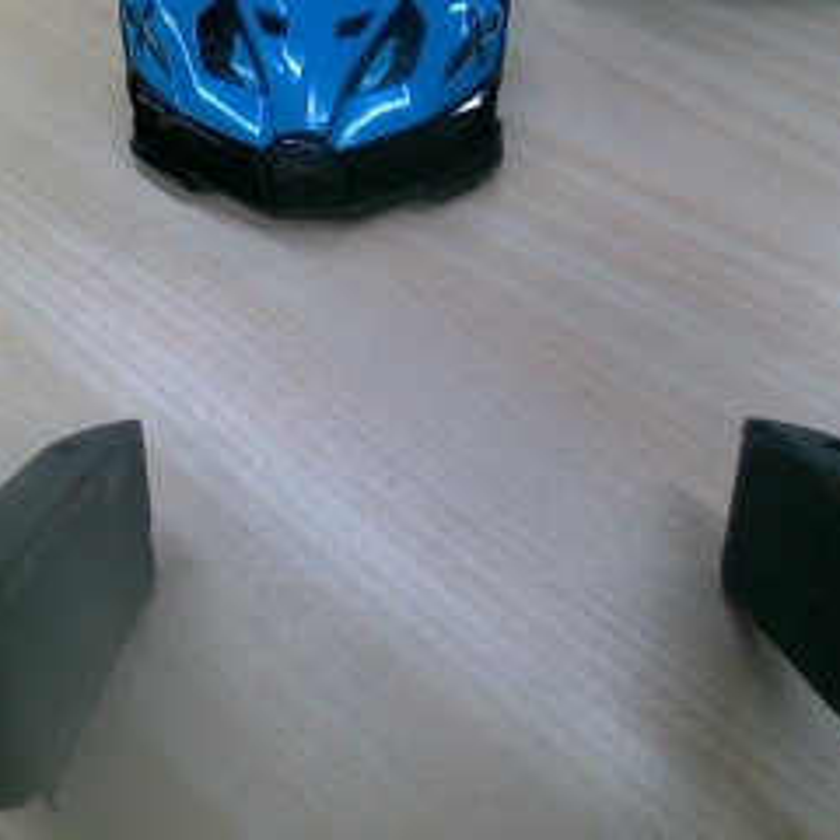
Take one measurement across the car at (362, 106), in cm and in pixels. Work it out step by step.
Real size ≈ 6.3 cm
Opposite edges: (131, 106), (498, 106)
Apparent size = 498 - 131 = 367 px
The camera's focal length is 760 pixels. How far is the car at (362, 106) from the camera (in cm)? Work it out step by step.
Depth = focal length * real size / apparent size = 760 * 6.3 / 367 = 13.0 cm
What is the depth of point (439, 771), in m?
0.09
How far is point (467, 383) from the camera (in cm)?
11.8
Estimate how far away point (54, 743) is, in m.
0.07
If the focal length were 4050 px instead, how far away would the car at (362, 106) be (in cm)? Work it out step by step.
Depth = focal length * real size / apparent size = 4050 * 6.3 / 367 = 69.5 cm
